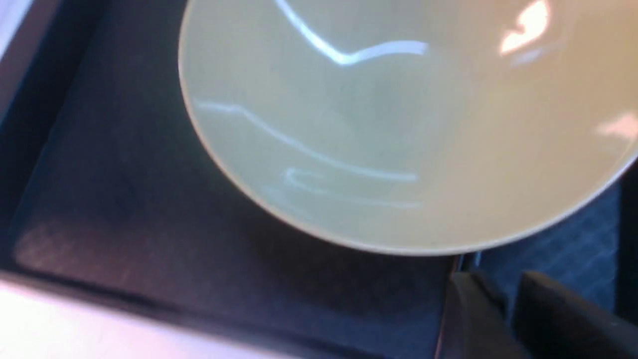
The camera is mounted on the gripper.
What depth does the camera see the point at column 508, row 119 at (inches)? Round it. 10 inches from the camera.
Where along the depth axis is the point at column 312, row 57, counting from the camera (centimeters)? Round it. About 28 centimeters.
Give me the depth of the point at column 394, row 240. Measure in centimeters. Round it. Maybe 19 centimeters.
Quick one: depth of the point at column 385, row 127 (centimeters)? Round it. The point at column 385, row 127 sits about 27 centimeters away.
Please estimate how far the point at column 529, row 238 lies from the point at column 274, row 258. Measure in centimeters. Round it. approx 14 centimeters
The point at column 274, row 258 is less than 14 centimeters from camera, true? No
